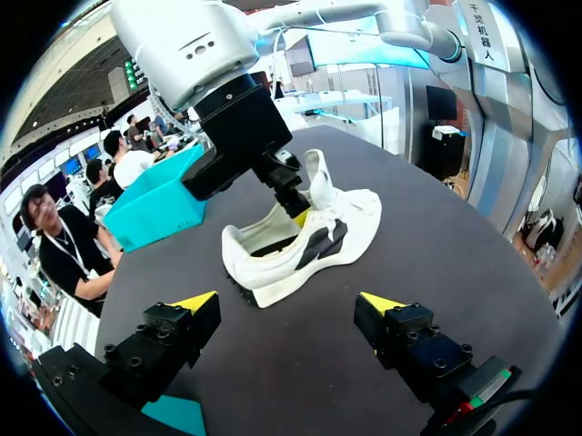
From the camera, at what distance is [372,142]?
6.467 feet

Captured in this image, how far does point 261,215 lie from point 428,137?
6.664 ft

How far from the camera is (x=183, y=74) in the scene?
0.094 m

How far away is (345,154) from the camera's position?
618mm

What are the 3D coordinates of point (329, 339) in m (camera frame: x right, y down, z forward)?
(0.052, 0.149, 0.210)

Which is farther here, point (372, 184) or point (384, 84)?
point (384, 84)

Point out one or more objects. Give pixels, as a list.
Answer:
- tongue (319, 177)

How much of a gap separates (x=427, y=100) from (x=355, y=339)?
2.029 meters

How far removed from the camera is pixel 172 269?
358 mm

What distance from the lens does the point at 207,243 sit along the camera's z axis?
0.400 metres

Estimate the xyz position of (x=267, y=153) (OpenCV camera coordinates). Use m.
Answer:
(-0.019, -0.060, 0.162)

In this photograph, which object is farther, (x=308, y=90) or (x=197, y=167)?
(x=308, y=90)

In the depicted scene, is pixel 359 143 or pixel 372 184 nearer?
pixel 372 184

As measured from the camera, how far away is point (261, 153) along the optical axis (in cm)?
16.0

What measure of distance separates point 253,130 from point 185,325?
0.483ft

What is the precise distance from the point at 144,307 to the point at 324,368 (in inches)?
14.02

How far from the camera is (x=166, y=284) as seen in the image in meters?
0.325

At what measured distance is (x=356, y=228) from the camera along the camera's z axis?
0.283m
